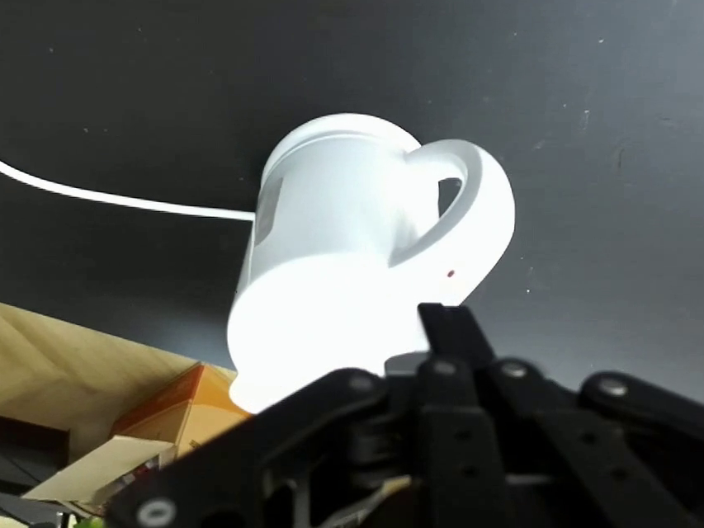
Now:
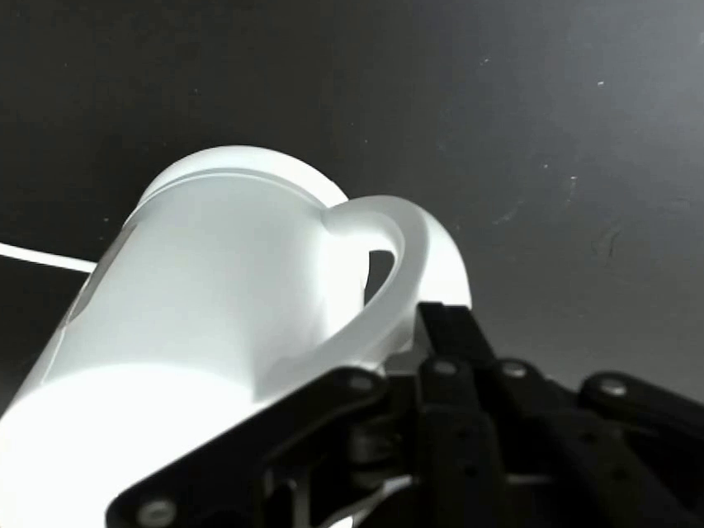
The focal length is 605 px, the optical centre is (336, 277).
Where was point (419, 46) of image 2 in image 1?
[466, 29]
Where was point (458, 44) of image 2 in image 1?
[494, 24]
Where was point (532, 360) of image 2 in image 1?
[566, 252]
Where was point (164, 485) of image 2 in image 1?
on the gripper
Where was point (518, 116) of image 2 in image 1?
[542, 71]
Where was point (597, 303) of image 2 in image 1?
[612, 203]
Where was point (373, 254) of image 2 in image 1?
[442, 182]
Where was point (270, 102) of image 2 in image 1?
[360, 81]
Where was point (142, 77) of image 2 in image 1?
[268, 73]
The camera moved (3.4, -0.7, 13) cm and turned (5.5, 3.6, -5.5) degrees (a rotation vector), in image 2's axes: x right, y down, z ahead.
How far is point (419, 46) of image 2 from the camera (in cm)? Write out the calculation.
Same point in image 1: (466, 29)
Lens distortion: small
Without the rotation = (466, 29) rotated by (-5.5, -3.6, 5.5) degrees = (443, 108)
Parallax in y = 108 − 46 = 62 px
Pixels from centre = 108 − 277 = -169 px
Depth = (focal length × move down − pixels from centre × move ahead) / parallax = (605 × (-0.7) − (-169) × 13) / 62 = (-423.5 − (-2197)) / 62 = 1773.5 / 62 = 28.6 cm
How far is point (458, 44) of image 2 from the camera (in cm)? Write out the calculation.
Same point in image 1: (494, 24)
Lens distortion: small
Without the rotation = (494, 24) rotated by (-5.5, -3.6, 5.5) degrees = (469, 106)
Parallax in y = 106 − 44 = 62 px
Pixels from centre = 106 − 277 = -171 px
Depth = (focal length × move down − pixels from centre × move ahead) / parallax = (605 × (-0.7) − (-171) × 13) / 62 = (-423.5 − (-2223)) / 62 = 1799.5 / 62 = 29.0 cm
